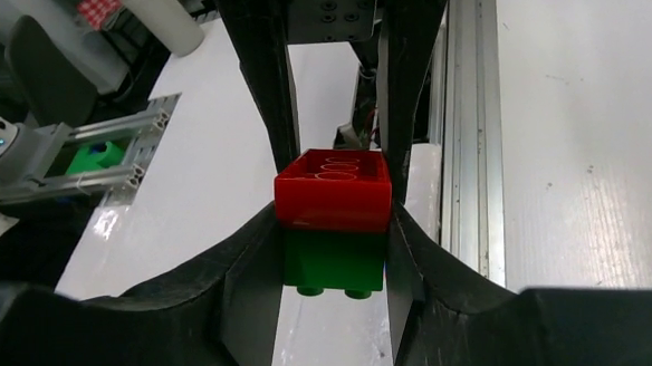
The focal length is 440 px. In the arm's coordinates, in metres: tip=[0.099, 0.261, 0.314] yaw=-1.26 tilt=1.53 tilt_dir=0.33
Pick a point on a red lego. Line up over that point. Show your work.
Red lego: pixel (332, 190)
Going straight down, the gripper lands at: (335, 209)
Error right in the picture: about 0.012 m
Error up in the picture: about -0.012 m (measured in the arm's xy plane; from this camera angle, the point appears above the landing spot)
Picture right, in the arm's axes = (cos(yaw), sin(yaw)) = (cos(-1.26), sin(-1.26)) = (0.306, -0.952)
Picture up, in the arm's axes = (-sin(yaw), cos(yaw)) = (0.952, 0.306)
Move = error right * picture right + error up * picture up = 0.012 * (0.306, -0.952) + (-0.012) * (0.952, 0.306) = (-0.008, -0.015) m
Target = tip + move = (0.099, 0.261) + (-0.008, -0.015) = (0.091, 0.246) m
Distance to move = sqrt((-0.008)^2 + (-0.015)^2) = 0.017 m
Lined up to begin with (within 0.02 m)? 0.017 < 0.02, so yes
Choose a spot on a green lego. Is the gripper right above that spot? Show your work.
Green lego: pixel (324, 259)
Going straight down, the gripper lands at: (335, 209)
Error right in the picture: about 0.002 m
Error up in the picture: about -0.023 m
Picture right, in the arm's axes = (cos(yaw), sin(yaw)) = (cos(-1.26), sin(-1.26)) = (0.306, -0.952)
Picture up, in the arm's axes = (-sin(yaw), cos(yaw)) = (0.952, 0.306)
Move = error right * picture right + error up * picture up = 0.002 * (0.306, -0.952) + (-0.023) * (0.952, 0.306) = (-0.021, -0.009) m
Target = tip + move = (0.099, 0.261) + (-0.021, -0.009) = (0.078, 0.252) m
Distance to move = sqrt((-0.021)^2 + (-0.009)^2) = 0.023 m
Lined up (within 0.02 m)? 0.023 >= 0.02, so no
